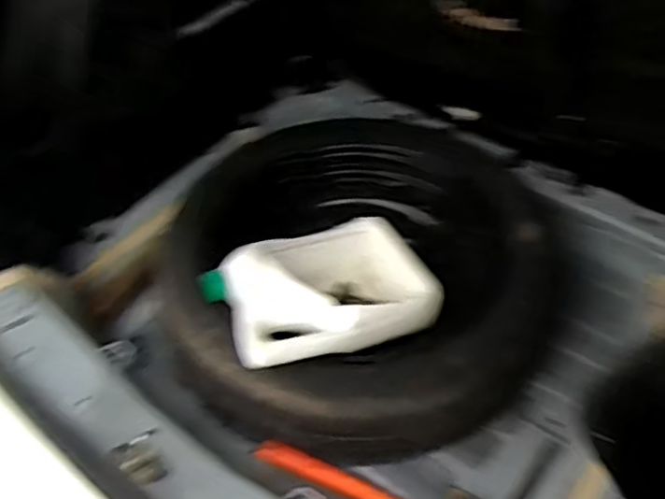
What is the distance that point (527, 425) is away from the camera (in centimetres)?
100.4

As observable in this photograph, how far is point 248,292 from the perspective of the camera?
936mm

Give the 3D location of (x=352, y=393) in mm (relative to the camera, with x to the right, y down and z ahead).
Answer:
(28, 202, 914)

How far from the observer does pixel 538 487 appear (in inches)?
36.87

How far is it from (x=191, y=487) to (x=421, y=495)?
1.160 ft

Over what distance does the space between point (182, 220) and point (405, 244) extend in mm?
391

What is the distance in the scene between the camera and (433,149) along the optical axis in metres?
1.36

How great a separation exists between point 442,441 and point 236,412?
312mm

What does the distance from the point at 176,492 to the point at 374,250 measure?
48.6cm

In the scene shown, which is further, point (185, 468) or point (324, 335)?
point (324, 335)

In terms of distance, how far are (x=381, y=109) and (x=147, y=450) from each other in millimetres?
942

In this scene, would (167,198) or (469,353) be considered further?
(167,198)

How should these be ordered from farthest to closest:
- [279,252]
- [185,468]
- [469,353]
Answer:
1. [279,252]
2. [469,353]
3. [185,468]

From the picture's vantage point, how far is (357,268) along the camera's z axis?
3.551 ft

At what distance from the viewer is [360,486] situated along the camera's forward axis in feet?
3.12

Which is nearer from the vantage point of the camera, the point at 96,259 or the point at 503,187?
the point at 503,187

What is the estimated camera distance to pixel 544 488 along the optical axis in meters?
0.93

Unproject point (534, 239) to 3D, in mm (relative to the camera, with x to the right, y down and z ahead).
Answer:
(326, -16, 1057)

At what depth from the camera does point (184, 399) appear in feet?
3.56

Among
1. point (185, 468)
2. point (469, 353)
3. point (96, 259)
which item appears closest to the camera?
point (185, 468)

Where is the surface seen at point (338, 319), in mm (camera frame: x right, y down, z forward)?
(9, 98, 926)

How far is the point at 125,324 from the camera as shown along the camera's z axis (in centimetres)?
113.2

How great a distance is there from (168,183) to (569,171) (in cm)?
79.2
